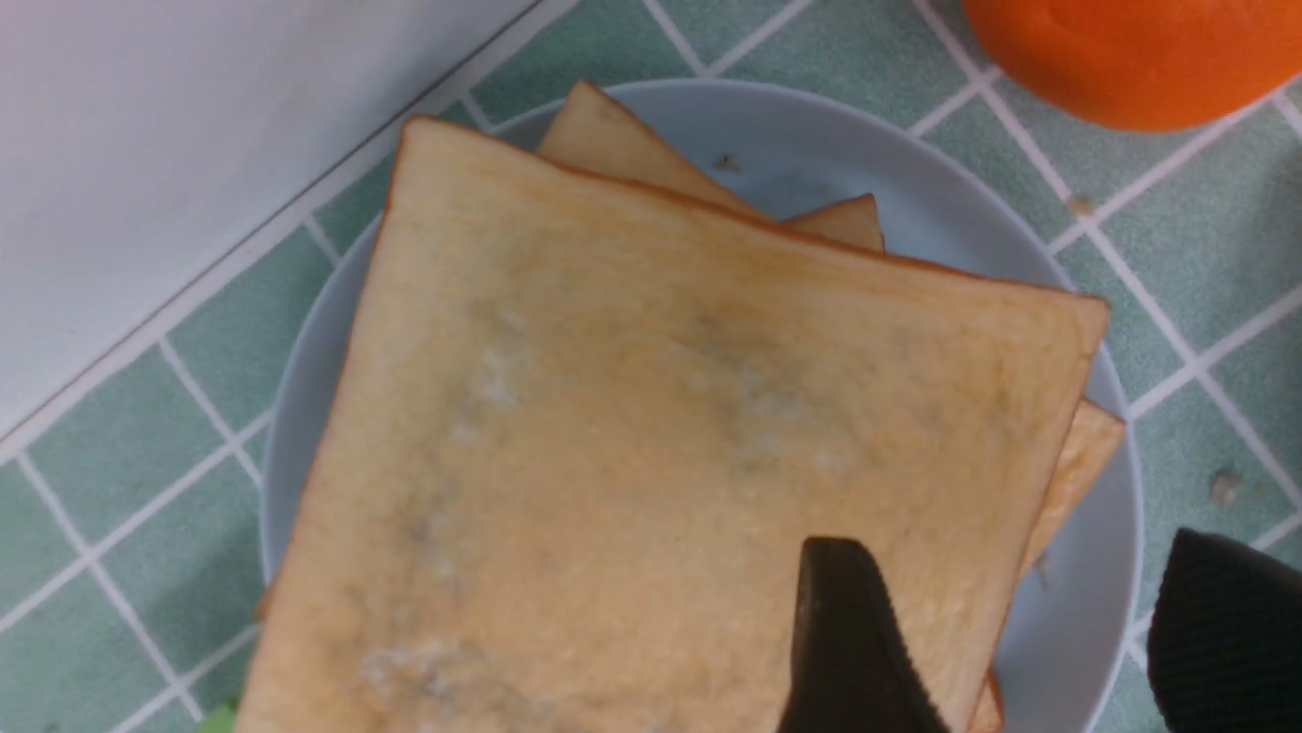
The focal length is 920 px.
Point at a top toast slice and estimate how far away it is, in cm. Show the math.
Pixel: (652, 408)
Endpoints: (329, 424), (1006, 607)
Apparent size = √((1006 − 329)² + (607 − 424)²) = 701 px
Real size ≈ 12.6 cm
Depth = focal length × real size / apparent size = 920 × 12.6 / 701 = 16.5 cm
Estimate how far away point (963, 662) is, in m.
0.16
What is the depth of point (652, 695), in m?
0.17
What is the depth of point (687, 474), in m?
0.17
